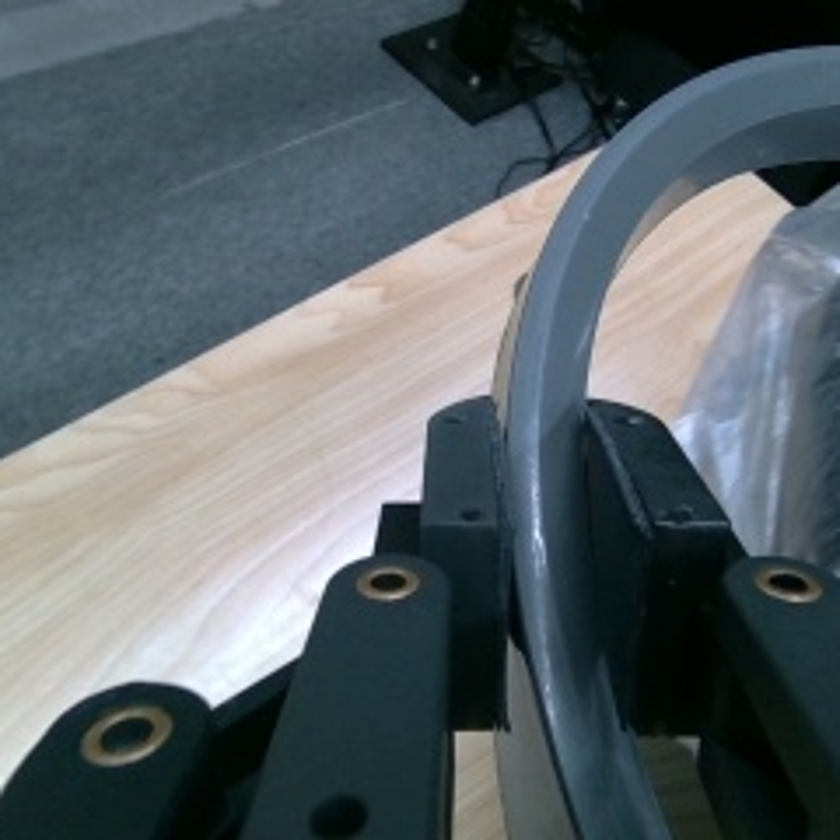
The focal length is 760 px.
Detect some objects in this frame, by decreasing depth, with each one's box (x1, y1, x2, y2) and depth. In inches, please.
black cable: [494, 18, 612, 200]; 67.3 in
black metal stand: [382, 4, 560, 126]; 65.0 in

